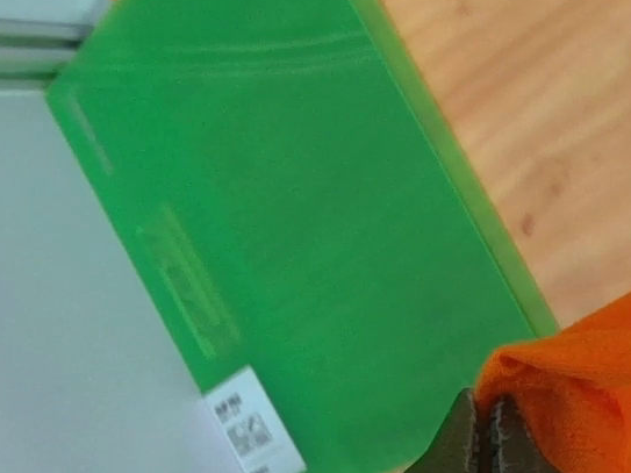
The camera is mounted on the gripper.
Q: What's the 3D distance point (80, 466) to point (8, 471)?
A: About 0.036 m.
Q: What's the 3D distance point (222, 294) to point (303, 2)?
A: About 0.177 m.
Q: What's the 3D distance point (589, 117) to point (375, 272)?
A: About 0.141 m.
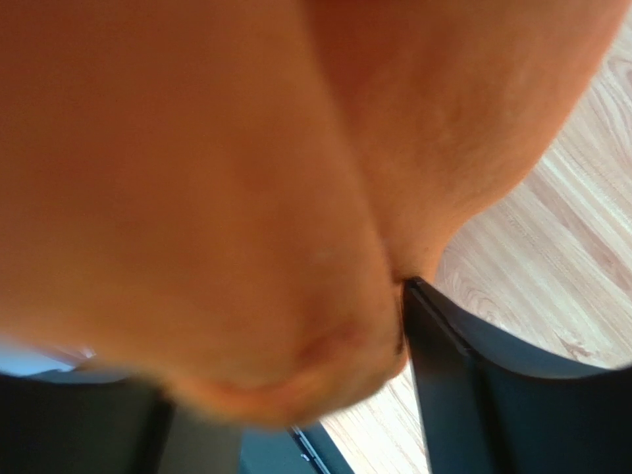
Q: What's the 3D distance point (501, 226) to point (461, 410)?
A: About 0.292 m.
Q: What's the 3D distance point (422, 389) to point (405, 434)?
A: About 0.264 m.
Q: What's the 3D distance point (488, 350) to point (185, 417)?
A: About 0.059 m.
